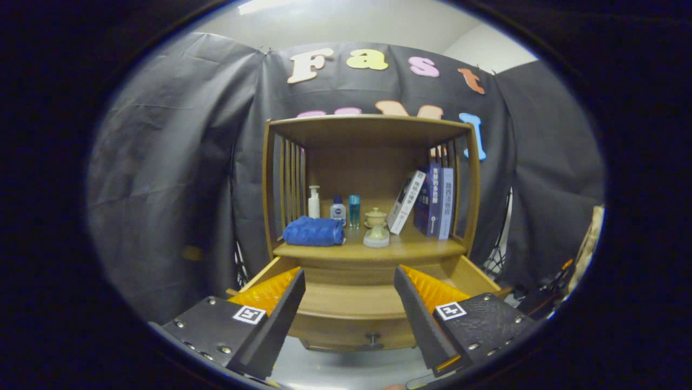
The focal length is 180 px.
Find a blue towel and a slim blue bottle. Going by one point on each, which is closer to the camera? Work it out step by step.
Blue towel: pixel (311, 232), depth ≈ 47.8 cm
Slim blue bottle: pixel (354, 198), depth ≈ 66.0 cm
Depths: 47.8 < 66.0
Closer: blue towel
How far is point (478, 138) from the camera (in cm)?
72.6
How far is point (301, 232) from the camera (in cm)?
47.6
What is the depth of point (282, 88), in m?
0.729
